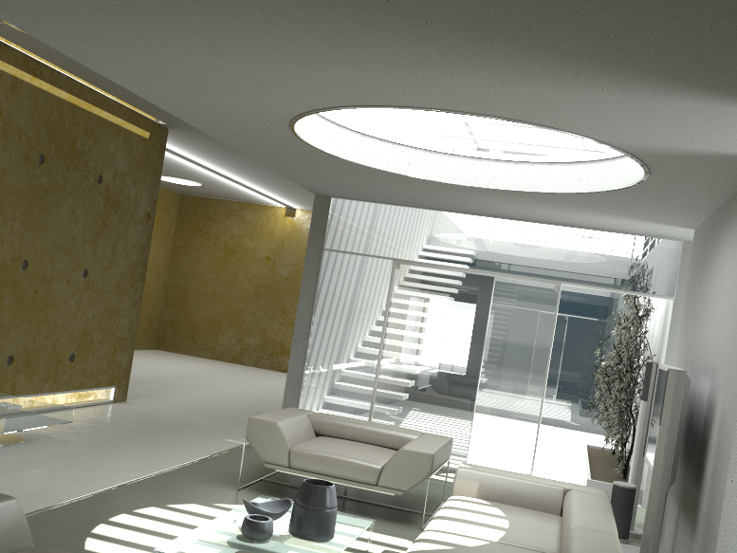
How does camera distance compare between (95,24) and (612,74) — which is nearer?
(612,74)

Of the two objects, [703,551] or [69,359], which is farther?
[69,359]

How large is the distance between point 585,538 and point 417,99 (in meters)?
2.43

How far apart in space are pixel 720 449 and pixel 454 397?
4.16 meters

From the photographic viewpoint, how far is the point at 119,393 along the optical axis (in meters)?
9.84

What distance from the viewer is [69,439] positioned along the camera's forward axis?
736cm

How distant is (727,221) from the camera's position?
5.87m

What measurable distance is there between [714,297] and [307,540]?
330 centimetres

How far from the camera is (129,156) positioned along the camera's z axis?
30.7ft

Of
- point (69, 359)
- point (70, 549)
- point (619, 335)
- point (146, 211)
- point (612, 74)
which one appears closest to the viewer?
point (612, 74)

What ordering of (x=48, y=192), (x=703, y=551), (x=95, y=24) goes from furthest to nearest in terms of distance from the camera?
1. (x=48, y=192)
2. (x=703, y=551)
3. (x=95, y=24)

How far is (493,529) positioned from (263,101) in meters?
2.88

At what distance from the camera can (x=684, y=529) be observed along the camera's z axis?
5.61m

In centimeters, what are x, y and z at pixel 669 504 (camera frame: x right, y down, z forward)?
(234, 177, 650)

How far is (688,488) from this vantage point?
5.72 metres

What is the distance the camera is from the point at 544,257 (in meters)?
8.73

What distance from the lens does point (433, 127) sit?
6406 millimetres

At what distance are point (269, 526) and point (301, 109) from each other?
98.6 inches

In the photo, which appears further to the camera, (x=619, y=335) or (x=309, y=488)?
(x=619, y=335)

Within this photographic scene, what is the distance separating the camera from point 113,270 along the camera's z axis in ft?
30.7

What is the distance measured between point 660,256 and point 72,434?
592cm

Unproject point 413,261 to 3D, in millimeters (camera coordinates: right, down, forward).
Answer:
(476, -161, 9002)

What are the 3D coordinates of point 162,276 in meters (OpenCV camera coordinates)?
(-4.25, 0.00, 17.36)
